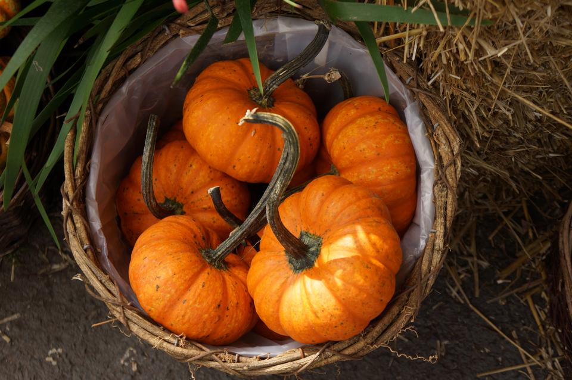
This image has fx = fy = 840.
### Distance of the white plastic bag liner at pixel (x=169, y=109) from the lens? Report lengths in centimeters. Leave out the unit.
65.0

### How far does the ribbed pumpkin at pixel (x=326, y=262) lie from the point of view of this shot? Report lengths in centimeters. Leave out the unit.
51.8

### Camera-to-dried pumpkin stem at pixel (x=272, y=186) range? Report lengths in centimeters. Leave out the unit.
51.6

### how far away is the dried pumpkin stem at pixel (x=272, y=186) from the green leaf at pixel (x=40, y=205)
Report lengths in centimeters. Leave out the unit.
18.2

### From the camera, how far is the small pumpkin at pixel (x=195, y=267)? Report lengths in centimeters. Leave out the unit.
54.8

